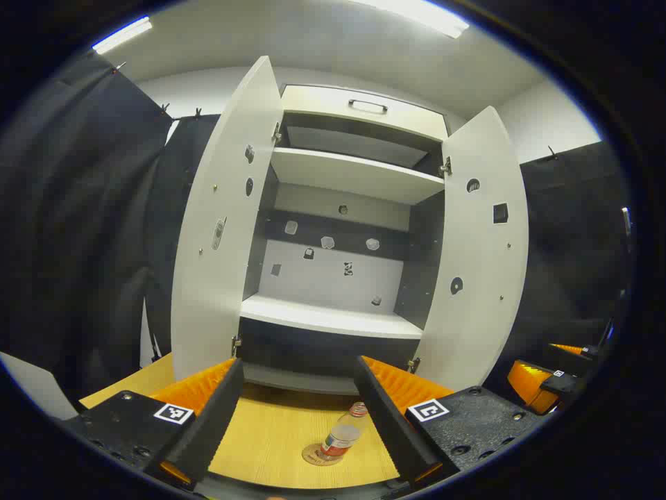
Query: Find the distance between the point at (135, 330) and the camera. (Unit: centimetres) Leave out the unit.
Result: 60.0
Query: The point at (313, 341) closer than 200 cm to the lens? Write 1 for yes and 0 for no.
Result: 1
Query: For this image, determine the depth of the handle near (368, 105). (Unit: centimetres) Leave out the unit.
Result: 54.3
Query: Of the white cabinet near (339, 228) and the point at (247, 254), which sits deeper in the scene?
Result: white cabinet near (339, 228)
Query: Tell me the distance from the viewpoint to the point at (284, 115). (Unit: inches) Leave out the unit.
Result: 21.4
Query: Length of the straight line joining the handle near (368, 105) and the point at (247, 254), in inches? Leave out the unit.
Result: 24.0
